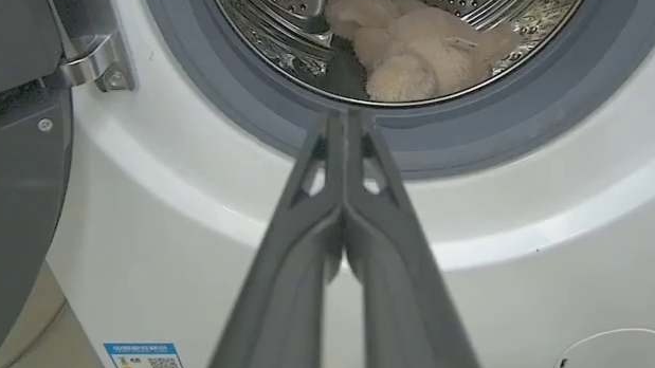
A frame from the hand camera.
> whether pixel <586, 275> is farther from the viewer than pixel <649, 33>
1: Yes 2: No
1: Yes
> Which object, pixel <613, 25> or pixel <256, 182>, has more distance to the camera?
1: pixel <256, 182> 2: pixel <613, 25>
1: pixel <256, 182>
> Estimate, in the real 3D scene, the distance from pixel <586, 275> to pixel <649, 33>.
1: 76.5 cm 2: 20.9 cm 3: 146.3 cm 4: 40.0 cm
2: 20.9 cm
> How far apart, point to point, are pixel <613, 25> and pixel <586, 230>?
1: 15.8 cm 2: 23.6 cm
1: 15.8 cm
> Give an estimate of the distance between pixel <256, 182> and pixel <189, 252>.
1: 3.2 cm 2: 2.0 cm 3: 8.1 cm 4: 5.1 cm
3: 8.1 cm
